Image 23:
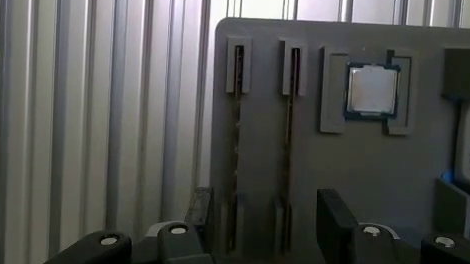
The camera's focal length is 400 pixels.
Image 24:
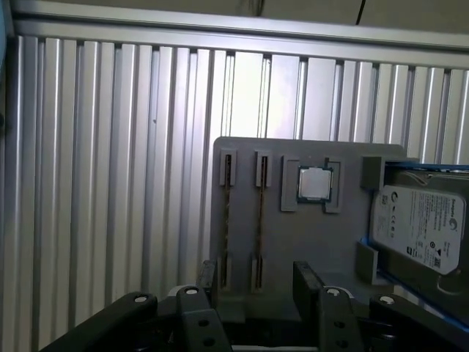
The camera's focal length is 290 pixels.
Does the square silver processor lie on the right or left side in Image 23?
right
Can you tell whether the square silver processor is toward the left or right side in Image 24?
right
